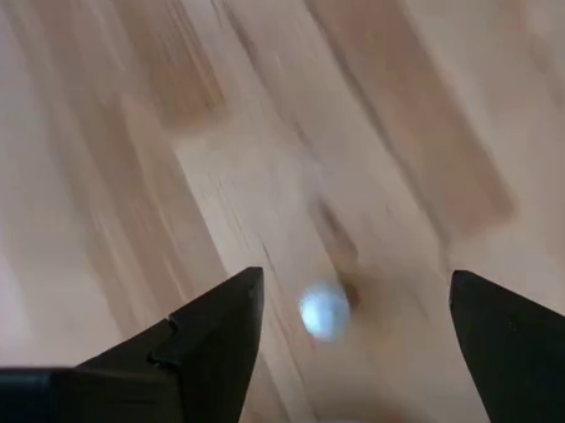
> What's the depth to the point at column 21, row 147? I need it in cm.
20.6 cm.
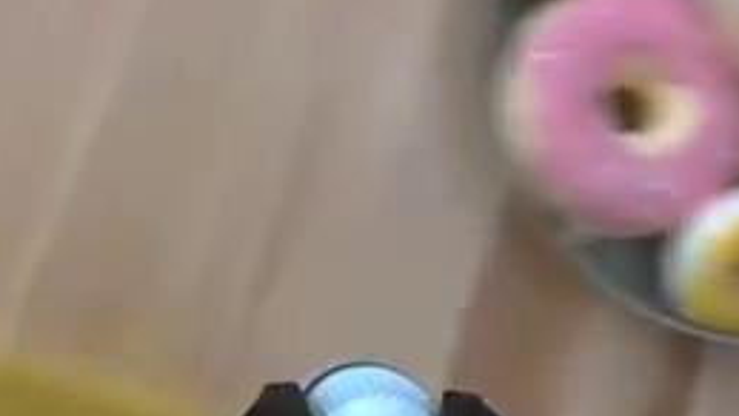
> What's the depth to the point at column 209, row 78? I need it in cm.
30.4 cm.
